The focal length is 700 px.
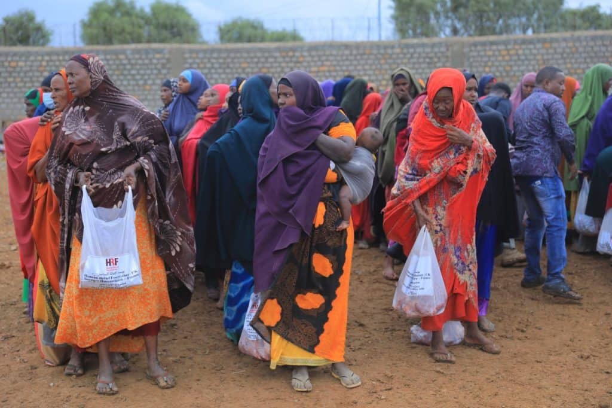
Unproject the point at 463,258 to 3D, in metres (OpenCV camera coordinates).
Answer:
(1.11, 0.38, 4.95)

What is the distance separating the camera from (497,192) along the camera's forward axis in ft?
18.1

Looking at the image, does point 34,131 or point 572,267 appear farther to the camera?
point 572,267

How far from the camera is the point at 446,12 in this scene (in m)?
31.7

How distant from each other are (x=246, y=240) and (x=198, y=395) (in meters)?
1.16

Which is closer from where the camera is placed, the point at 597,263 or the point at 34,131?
the point at 34,131

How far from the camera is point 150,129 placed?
14.8 ft

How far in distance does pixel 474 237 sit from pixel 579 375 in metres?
1.15

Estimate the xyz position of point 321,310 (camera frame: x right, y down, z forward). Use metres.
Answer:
(0.10, 0.67, 4.46)

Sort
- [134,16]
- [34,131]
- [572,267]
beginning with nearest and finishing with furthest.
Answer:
[34,131], [572,267], [134,16]

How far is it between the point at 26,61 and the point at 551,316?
21151 millimetres

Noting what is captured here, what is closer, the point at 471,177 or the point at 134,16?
the point at 471,177

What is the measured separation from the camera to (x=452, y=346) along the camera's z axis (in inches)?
206

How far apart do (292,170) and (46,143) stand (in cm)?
171

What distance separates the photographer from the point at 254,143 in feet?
16.8

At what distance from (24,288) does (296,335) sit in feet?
9.23

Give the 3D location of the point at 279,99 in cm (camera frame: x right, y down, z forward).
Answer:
(-17, -65, 439)

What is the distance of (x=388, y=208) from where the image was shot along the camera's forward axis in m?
5.12

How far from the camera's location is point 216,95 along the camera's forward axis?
21.5 ft

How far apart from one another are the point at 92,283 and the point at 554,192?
13.1 feet

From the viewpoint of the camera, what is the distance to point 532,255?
21.7 ft

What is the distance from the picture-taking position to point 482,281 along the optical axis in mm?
5543

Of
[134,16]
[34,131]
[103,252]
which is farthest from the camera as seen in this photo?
[134,16]
